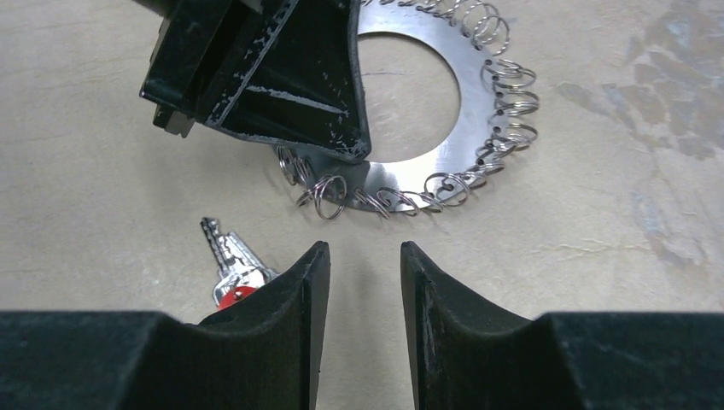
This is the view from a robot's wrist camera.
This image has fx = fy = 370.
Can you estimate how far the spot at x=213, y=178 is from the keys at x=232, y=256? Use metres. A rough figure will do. Just about 0.04 metres.
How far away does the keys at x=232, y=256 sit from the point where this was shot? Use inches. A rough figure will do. The keys at x=232, y=256 sits about 7 inches away.
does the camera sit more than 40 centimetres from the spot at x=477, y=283 no
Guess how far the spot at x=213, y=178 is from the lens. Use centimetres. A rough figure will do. It's about 19 centimetres away.
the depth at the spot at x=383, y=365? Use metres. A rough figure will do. 0.17 metres, roughly.
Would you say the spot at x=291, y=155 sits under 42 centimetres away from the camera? yes
